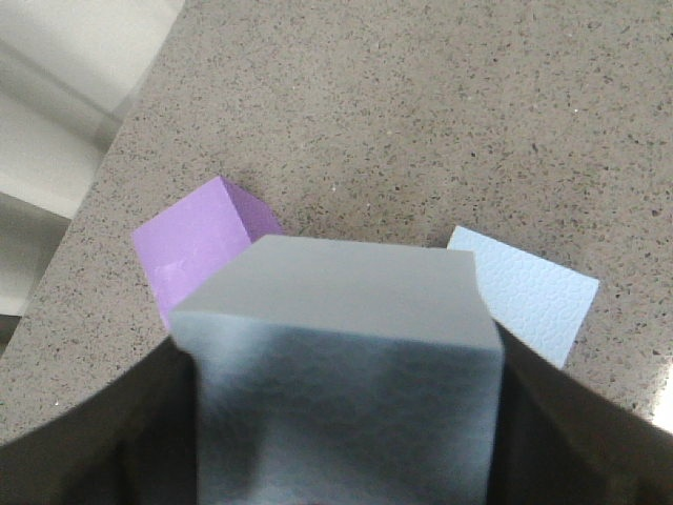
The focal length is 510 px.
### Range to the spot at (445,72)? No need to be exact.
31 centimeters

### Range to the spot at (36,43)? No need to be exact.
33 centimeters

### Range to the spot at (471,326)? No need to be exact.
9 centimeters

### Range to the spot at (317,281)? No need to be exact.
11 centimeters

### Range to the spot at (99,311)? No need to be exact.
34 centimeters

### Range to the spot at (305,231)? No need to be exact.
31 centimeters

